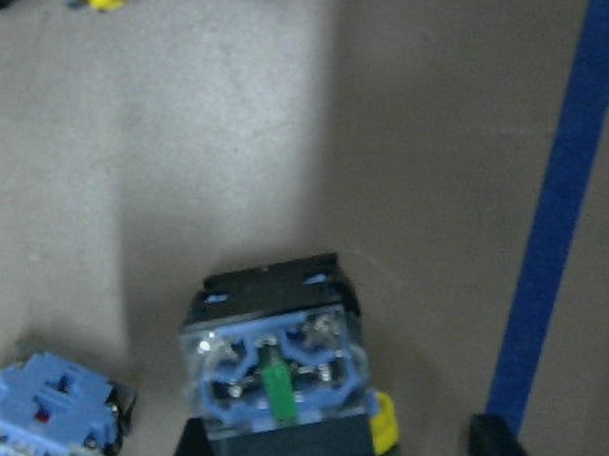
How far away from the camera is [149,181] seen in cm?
14.1

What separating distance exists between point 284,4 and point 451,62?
0.037 metres

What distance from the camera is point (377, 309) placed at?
150 millimetres

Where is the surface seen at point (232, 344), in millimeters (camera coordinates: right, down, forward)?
(-14, 23, 123)

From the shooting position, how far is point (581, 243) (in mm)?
143

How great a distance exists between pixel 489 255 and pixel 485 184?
1.7 cm

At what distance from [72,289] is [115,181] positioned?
0.097ft

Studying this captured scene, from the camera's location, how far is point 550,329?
0.495ft

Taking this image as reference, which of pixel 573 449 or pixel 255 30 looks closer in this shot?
pixel 255 30

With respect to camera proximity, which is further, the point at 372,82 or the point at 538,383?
the point at 538,383

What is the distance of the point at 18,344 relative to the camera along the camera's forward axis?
0.154 meters

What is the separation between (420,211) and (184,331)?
58 mm

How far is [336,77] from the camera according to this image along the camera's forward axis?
13.2cm

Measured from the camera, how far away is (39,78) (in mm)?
133

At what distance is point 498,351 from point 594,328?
0.076 feet

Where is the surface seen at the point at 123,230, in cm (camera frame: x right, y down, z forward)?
(-4.2, 0.0, 14.5)

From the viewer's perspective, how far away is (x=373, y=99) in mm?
134

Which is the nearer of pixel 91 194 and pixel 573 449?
pixel 91 194

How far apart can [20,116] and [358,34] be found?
75 mm

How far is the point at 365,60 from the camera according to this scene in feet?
0.429

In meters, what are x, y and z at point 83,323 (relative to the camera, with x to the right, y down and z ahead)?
(-0.054, 0.023, 0.153)
